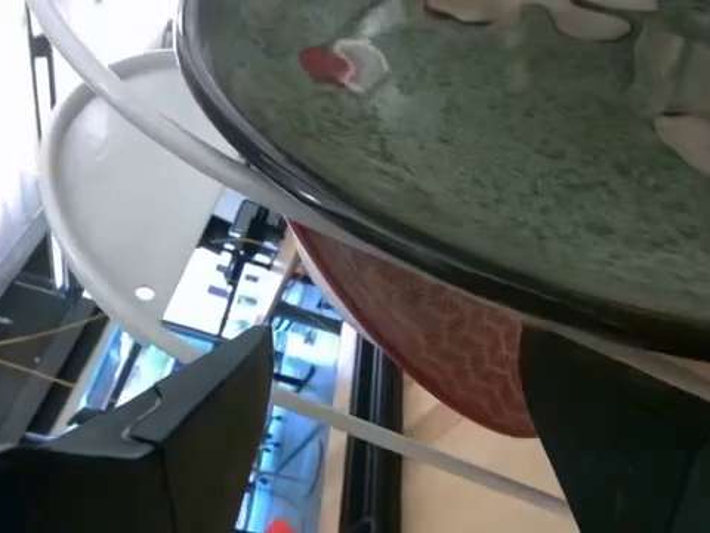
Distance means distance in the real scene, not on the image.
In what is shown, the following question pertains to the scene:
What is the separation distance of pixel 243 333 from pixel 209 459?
0.100ft

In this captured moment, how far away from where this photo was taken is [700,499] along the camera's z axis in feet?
0.183

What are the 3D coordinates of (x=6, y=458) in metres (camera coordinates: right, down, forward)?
(-0.027, 0.015, 0.038)

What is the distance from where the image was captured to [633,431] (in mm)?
67

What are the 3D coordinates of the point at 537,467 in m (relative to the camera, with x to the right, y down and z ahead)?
(0.087, 0.096, 0.226)

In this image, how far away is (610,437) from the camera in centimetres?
7.3

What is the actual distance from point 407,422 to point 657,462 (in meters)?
0.329

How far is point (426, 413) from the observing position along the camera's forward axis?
0.352 meters

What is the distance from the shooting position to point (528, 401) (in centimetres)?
10.0

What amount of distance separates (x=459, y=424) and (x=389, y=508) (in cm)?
9.1

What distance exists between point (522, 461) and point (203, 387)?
0.691 feet

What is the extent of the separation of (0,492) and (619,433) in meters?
0.075

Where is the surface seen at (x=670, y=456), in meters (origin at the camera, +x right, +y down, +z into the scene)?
(0.041, 0.024, 0.060)

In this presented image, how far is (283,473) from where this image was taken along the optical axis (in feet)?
12.900

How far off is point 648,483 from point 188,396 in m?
0.066

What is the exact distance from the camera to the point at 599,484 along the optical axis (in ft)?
0.249

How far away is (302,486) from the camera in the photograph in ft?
11.401

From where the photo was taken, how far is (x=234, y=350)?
3.56 inches
